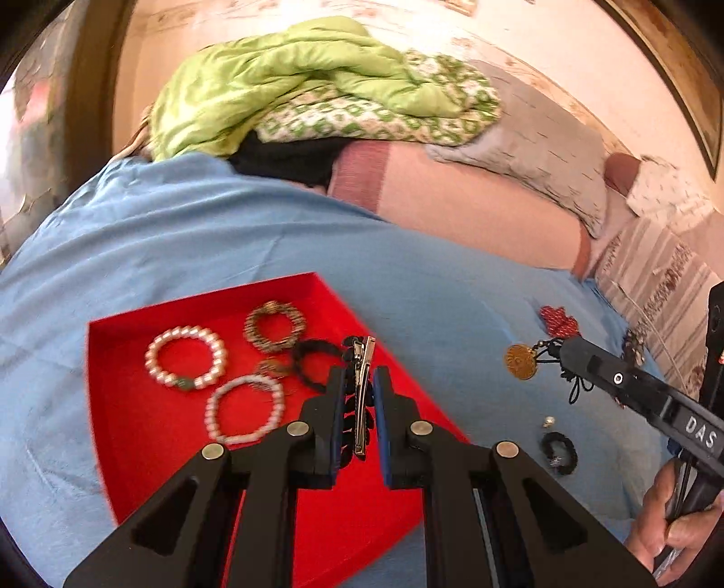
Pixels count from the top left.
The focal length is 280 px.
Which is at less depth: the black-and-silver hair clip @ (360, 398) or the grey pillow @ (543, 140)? The black-and-silver hair clip
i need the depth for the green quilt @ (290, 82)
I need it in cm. 45.6 centimetres
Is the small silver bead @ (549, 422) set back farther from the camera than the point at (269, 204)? No
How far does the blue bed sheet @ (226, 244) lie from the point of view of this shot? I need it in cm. 33.3 centimetres
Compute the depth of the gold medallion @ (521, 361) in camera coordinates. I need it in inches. 5.5 inches
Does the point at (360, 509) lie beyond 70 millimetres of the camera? Yes
